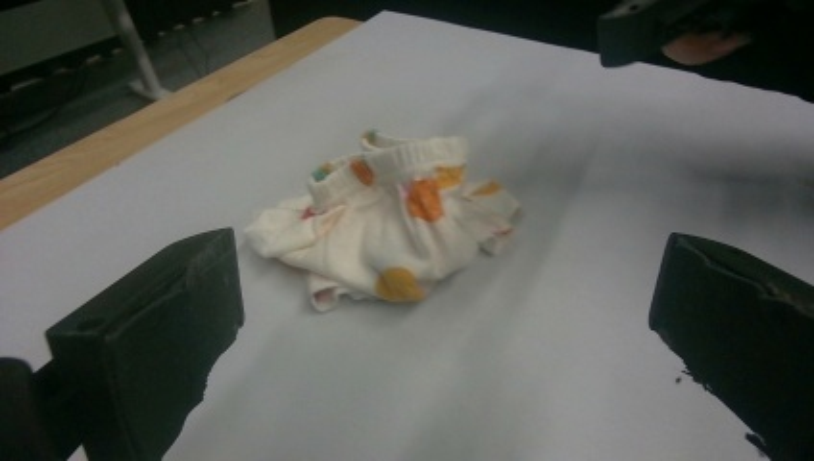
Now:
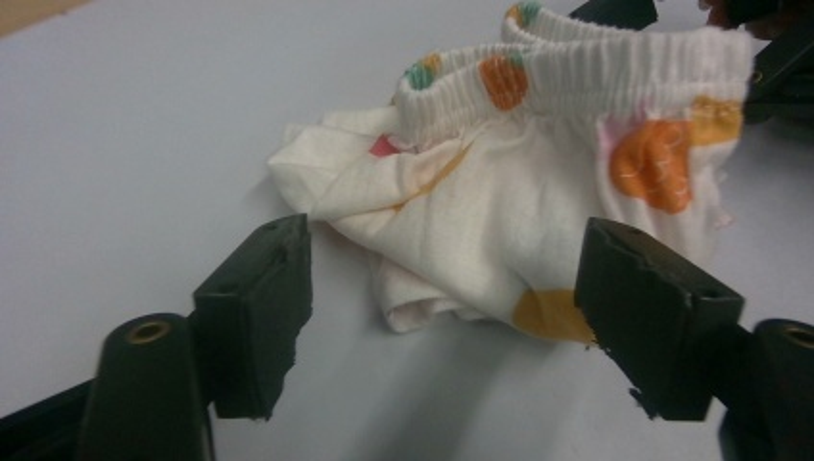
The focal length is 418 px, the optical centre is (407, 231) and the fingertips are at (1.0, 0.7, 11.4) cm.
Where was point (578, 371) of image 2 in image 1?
[423, 319]
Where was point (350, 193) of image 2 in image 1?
[288, 240]
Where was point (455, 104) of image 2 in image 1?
[341, 186]
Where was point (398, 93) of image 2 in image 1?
[307, 185]
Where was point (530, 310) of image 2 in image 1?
[382, 285]
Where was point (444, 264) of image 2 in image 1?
[336, 267]
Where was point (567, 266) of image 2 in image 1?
[392, 257]
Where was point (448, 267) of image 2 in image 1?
[338, 269]
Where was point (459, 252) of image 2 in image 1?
[344, 260]
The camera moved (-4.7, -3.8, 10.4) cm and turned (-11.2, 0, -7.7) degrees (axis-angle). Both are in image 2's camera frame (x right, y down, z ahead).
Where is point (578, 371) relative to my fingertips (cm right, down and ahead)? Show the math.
Match in image 1: (423, 319)
Lens distortion: small
With the camera's turn undone = (423, 319) rotated by (11.2, 0, 7.7) degrees = (416, 238)
Parallax in x = 416 - 578 = -162 px
Pixels from centre = 416 - 407 = 9 px
Depth = (focal length · move right - pixels from centre · move ahead) / parallax = (418 · (-4.7) - 9 · 10.4) / (-162) = (-1964.6 - 93.6) / (-162) = -2058.2 / (-162) = 12.7 cm
Right of the camera = (x - centre x) · depth / focal length = (578 - 407) · 12.7 / 418 = 5.2 cm
Down from the camera = (y - centre y) · depth / focal length = (371 - 231) · 12.7 / 418 = 4.3 cm
Offset = (right, down, depth) - fingertips = (5.2, 4.3, 12.7) - (1.0, 0.7, 11.4) = (4.2, 3.6, 1.3) cm
Between the fingers? no
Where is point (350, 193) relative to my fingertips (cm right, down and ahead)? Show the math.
Match in image 1: (288, 240)
Lens distortion: small
With the camera's turn undone = (288, 240) rotated by (11.2, 0, 7.7) degrees = (291, 141)
Parallax in x = 291 - 350 = -59 px
Pixels from centre = 291 - 407 = -116 px
Depth = (focal length · move right - pixels from centre · move ahead) / parallax = (418 · (-4.7) - (-116) · 10.4) / (-59) = (-1964.6 - (-1206.4)) / (-59) = -758.2 / (-59) = 12.9 cm
Right of the camera = (x - centre x) · depth / focal length = (350 - 407) · 12.9 / 418 = -1.8 cm
Down from the camera = (y - centre y) · depth / focal length = (193 - 231) · 12.9 / 418 = -1.2 cm
Offset = (right, down, depth) - fingertips = (-1.8, -1.2, 12.9) - (1.0, 0.7, 11.4) = (-2.8, -1.9, 1.5) cm
Between the fingers? no
